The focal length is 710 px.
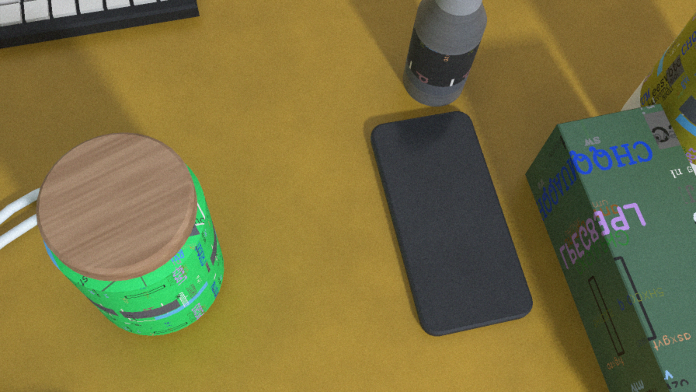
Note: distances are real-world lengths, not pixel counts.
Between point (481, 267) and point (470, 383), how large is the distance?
7.2 centimetres

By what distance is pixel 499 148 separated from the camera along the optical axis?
19.78 inches

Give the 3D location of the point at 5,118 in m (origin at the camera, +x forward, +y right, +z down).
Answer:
(0.491, -0.237, -0.053)

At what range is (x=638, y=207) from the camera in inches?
16.14

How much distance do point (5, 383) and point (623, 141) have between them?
0.394 metres

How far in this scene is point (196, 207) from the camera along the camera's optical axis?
35.8 cm

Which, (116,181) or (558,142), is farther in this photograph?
(558,142)

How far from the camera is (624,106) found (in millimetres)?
510

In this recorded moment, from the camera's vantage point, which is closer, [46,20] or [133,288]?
[133,288]

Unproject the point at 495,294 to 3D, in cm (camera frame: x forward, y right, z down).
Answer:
(44.9, 9.3, 6.2)

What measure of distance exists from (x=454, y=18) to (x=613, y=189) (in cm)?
13.9

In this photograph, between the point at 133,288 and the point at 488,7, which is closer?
the point at 133,288

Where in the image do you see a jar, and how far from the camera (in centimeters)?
[132,232], 33.8 centimeters

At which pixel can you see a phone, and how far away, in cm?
[449, 224], 46.7 cm

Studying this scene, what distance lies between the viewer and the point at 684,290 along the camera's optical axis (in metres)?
0.390

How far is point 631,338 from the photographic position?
0.396m

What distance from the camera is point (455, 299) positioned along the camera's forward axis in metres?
0.446

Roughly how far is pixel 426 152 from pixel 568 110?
0.116m

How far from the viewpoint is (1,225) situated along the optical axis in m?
0.459
